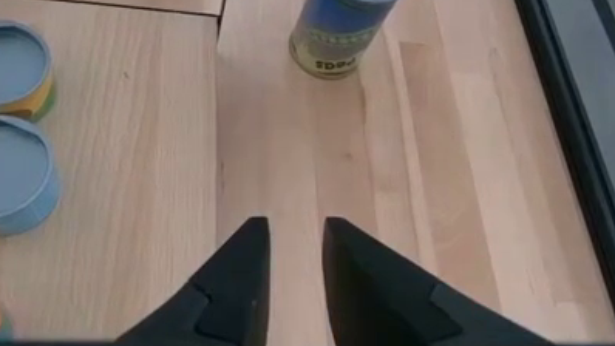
distance from camera to the spot at <125, 187> (inches)?
12.3 in
Is it the case that the spot at <142, 229> lies farther from the camera than the spot at <167, 309>?
yes
How far apart, point to point, are the spot at <400, 101> and the spot at <142, 229> (inches)?
10.4 in
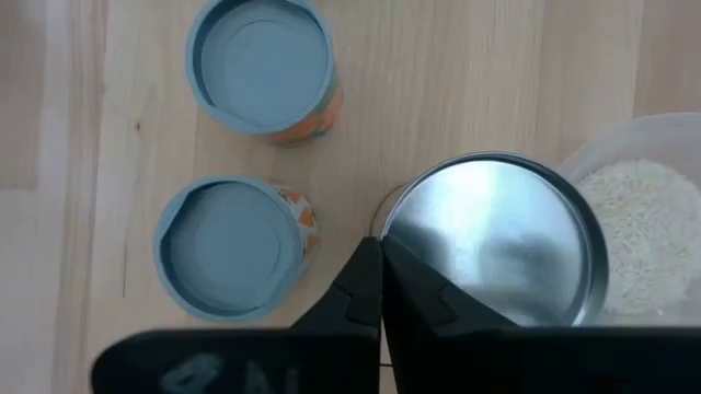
distance from camera to the spot at <211, 178> (inches)?
5.9 in
Is it the case that the spot at <417, 264> lies farther from the camera than the spot at <246, 149>?
no
How far apart, point to point, are the spot at <417, 264> and the spot at <498, 265> (inches)?
1.9 in
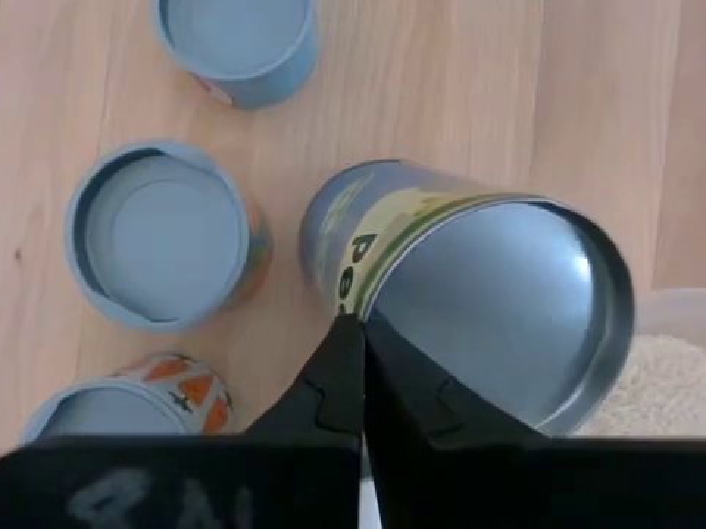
distance from camera to the spot at <642, 413> (inches)?
9.6 in
Is it the case that the spot at <487, 85> lies farther from the camera than the spot at <65, 96>?
no
How far apart, point to point, are the spot at <611, 128> and the spot at <106, 24> (inches)?
11.1 in
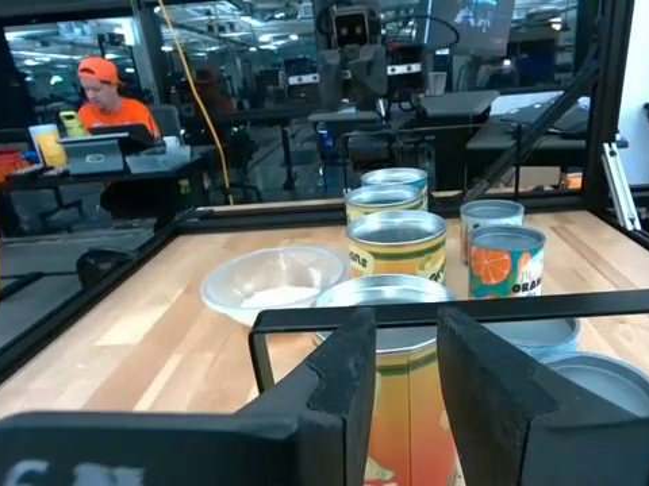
distance from camera to the spot at <610, 66> (inches)?
24.4 in
Is it the case that the spot at <68, 119> lies farther from the camera than the spot at <445, 92>?
yes
How far apart, point to point, are the spot at <68, 119> and the spot at <445, 92> (inches)?
74.9 in
